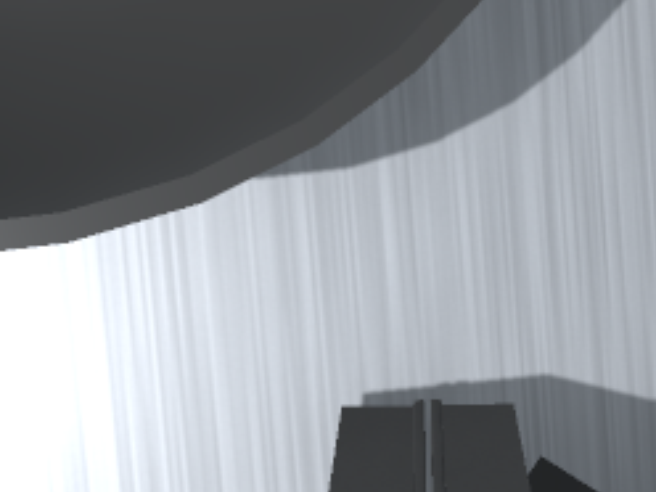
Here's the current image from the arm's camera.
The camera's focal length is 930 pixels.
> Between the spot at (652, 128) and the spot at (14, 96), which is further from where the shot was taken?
spot at (652, 128)
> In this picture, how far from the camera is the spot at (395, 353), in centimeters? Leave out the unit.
14.3
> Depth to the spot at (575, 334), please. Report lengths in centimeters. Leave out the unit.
14.8
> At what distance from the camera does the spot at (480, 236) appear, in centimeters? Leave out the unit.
14.5
